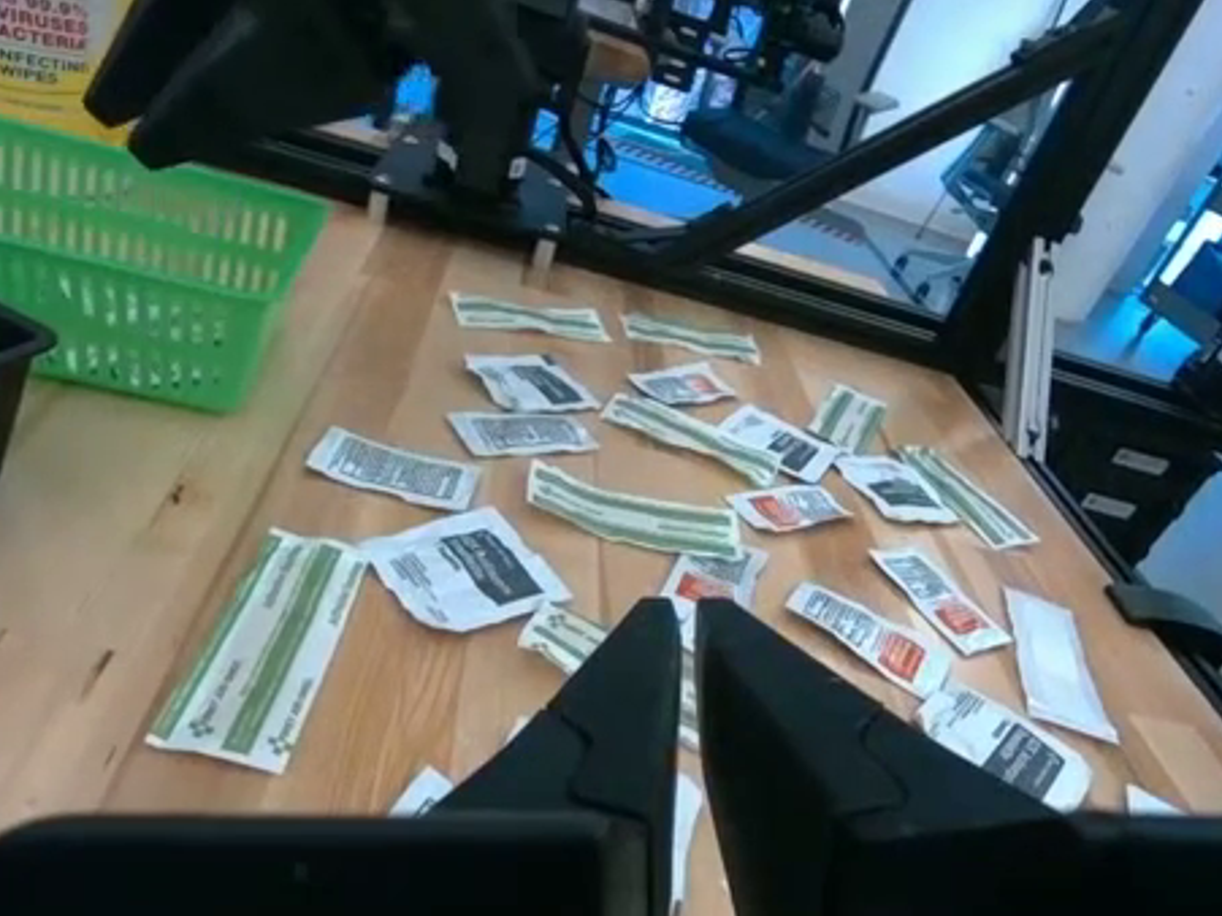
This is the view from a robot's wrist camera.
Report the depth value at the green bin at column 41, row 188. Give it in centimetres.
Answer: 38
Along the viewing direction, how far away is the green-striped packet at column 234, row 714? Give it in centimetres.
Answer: 23
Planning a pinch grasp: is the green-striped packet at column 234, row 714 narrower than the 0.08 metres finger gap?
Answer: yes
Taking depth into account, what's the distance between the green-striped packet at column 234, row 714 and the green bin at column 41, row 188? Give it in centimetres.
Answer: 28
